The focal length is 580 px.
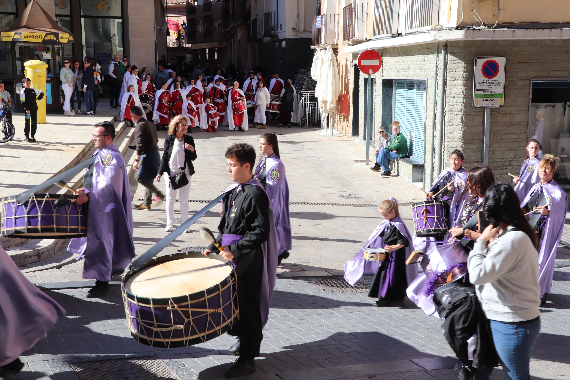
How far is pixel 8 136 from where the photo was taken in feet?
49.2

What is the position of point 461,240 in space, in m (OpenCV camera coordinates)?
(1.51, 0.43, 4.98)

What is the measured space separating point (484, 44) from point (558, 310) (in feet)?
23.3

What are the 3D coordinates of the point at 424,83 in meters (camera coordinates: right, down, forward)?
(3.40, -2.60, 14.10)

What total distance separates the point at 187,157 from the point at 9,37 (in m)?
13.3

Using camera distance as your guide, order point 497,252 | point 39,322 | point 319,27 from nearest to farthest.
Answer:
point 497,252
point 39,322
point 319,27

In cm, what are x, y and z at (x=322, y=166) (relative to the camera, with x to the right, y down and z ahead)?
(107, -68, 1655)

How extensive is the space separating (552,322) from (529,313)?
2784 millimetres

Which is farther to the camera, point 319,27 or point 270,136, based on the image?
point 319,27

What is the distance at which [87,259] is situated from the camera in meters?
6.13

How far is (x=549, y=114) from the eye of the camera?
12570mm

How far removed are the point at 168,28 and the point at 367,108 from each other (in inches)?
2274

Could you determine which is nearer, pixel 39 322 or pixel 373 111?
pixel 39 322

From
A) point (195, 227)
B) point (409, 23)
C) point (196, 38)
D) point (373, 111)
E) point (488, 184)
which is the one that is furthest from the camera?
point (196, 38)

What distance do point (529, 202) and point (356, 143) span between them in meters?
13.8

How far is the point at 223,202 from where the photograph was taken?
4742mm

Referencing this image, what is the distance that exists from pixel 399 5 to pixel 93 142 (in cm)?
880

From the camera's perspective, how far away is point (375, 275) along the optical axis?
21.5 ft

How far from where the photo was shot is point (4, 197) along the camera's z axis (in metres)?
5.33

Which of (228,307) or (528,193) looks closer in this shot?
(228,307)

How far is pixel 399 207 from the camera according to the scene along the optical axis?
39.0 feet

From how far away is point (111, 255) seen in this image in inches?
244

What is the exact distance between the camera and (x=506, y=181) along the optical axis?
41.4ft
